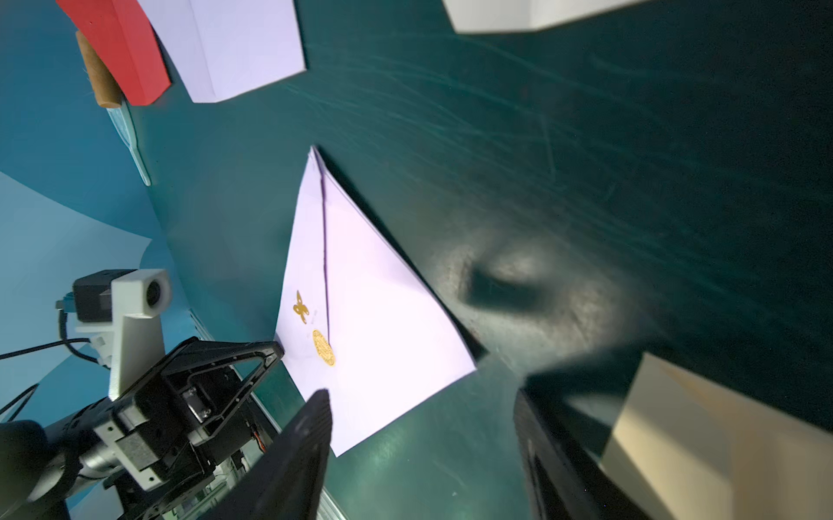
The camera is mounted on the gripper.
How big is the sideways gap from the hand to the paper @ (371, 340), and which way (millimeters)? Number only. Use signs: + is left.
+24
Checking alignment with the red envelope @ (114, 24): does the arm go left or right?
left
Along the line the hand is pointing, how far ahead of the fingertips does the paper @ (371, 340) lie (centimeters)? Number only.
5.0
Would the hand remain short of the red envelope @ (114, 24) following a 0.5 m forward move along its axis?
nope
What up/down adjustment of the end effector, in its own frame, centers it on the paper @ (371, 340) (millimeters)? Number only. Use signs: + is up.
-20
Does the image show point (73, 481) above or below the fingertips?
below
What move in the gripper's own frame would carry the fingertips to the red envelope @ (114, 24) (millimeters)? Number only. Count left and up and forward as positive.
(+300, +139, +279)
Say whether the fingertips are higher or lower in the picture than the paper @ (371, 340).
lower
